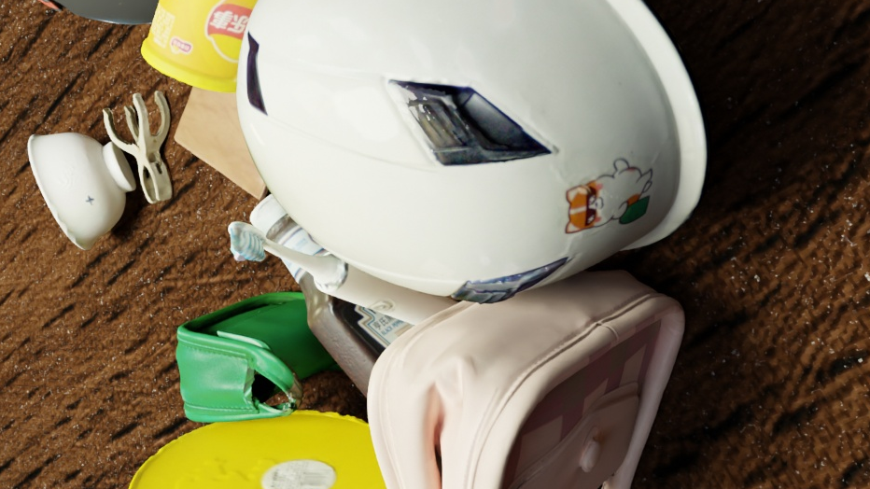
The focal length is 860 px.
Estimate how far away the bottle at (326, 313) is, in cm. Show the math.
Edges: (250, 214), (389, 344)
True size across the line of sight ≈ 13.5 cm
Size in pixels = √((389 - 250)² + (344 - 214)²) = 190 px
Distance from the camera = focal length × true size / size in pixels = 860 × 13.5 / 190 = 61.1 cm
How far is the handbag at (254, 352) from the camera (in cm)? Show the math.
Edges: (176, 360), (333, 360)
True size across the line of sight ≈ 11.7 cm
Size in pixels = 333 - 176 = 157 px
Distance from the camera = focal length × true size / size in pixels = 860 × 11.7 / 157 = 64.1 cm
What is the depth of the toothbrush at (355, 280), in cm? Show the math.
Edges: (228, 232), (441, 311)
True size across the line of sight ≈ 14.0 cm
Size in pixels = √((441 - 228)² + (311 - 232)²) = 227 px
Distance from the camera = focal length × true size / size in pixels = 860 × 14.0 / 227 = 53.0 cm
